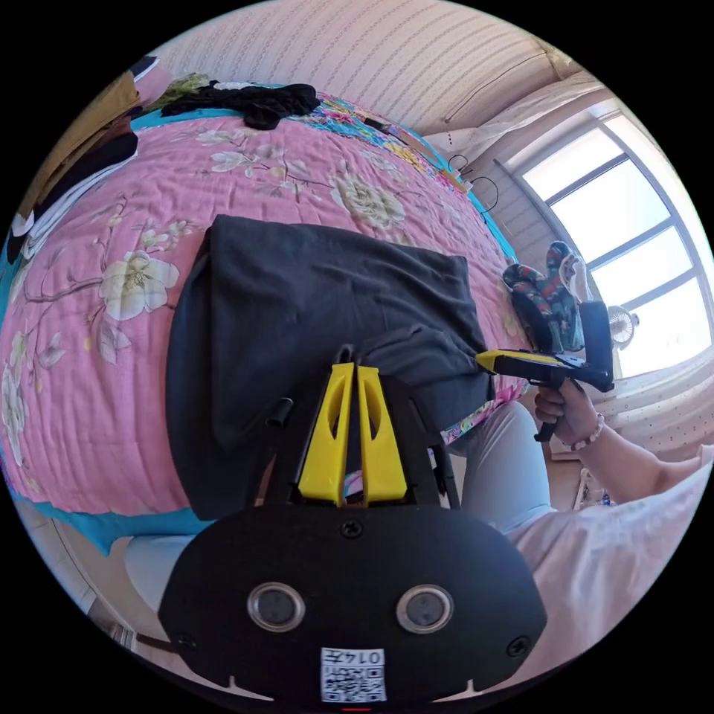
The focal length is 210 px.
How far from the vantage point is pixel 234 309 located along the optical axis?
0.180 m

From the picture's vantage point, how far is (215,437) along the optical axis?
154mm

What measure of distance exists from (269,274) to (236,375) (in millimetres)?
114

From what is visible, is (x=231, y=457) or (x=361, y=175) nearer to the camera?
(x=231, y=457)

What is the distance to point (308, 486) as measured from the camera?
0.061 meters

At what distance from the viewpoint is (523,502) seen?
292 millimetres

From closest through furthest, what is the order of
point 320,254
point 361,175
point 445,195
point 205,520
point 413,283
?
point 205,520
point 320,254
point 413,283
point 361,175
point 445,195

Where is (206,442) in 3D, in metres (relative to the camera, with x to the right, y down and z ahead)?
(-0.140, 0.072, 0.152)

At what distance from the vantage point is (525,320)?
0.596m

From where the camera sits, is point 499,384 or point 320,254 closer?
point 320,254

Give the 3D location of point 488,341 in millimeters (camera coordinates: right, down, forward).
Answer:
(297, -53, 431)

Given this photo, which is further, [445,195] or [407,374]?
[445,195]

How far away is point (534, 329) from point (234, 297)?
32.71 inches

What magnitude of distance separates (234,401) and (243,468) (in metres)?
0.066

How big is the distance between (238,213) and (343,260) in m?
0.179

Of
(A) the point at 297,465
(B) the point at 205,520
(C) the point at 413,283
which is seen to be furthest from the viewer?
(C) the point at 413,283

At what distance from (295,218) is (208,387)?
0.928 feet

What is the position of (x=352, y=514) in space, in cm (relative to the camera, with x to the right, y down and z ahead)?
(-0.2, 4.2, 4.9)

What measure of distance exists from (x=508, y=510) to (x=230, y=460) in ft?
1.584

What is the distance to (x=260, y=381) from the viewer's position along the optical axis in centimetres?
18.1

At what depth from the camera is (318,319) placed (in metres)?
0.229

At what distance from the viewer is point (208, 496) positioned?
14.4 centimetres

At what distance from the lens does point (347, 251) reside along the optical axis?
288 mm
